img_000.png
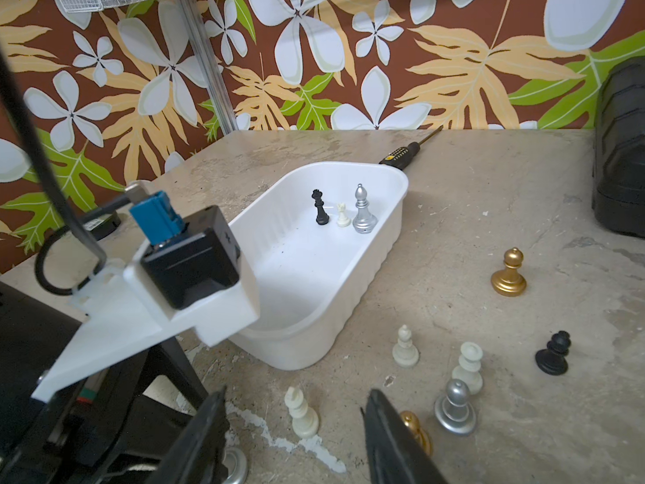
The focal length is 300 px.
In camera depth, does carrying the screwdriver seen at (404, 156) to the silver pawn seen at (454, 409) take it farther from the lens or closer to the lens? Closer.
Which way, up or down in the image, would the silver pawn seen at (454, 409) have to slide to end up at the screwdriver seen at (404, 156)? Up.
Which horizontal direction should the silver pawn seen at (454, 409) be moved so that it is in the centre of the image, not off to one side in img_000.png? Left.
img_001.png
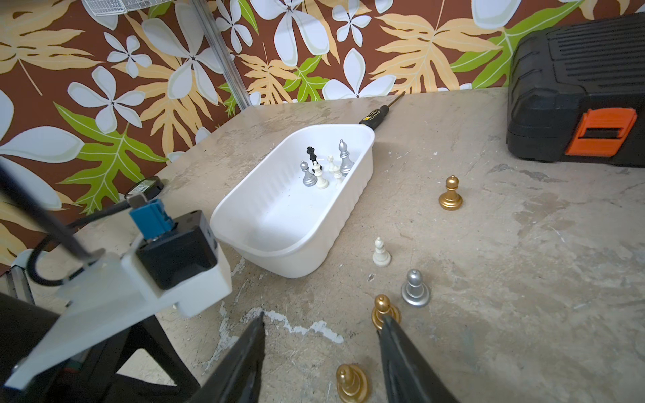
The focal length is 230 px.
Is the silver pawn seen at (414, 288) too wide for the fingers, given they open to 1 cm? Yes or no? Yes.
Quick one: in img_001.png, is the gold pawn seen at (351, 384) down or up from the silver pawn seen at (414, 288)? Down.
